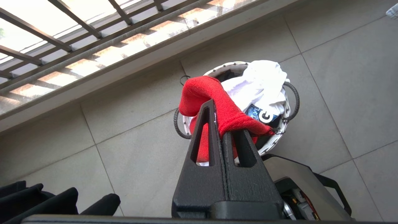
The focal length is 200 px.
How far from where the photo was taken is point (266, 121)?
0.71 m

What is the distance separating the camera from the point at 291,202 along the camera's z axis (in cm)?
88.3
